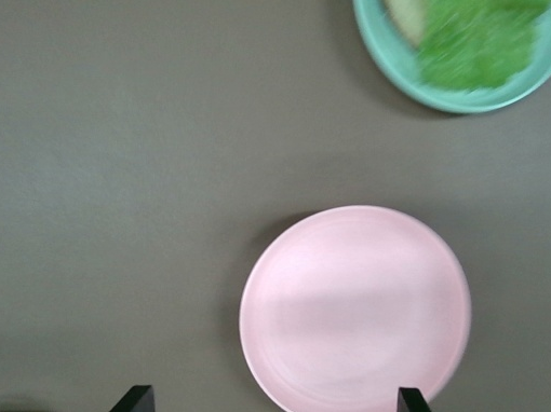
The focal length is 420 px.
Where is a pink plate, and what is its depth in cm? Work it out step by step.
Pixel: (355, 315)
Opposite edges: (239, 318), (470, 318)
Size in the image = 470 - 239 = 231 px
Physical size ≈ 20.4 cm
Distance = focal length × physical size / size in the image = 420 × 20.4 / 231 = 37.1 cm
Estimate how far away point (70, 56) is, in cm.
32.3
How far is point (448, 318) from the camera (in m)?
0.378
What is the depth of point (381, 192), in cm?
37.2
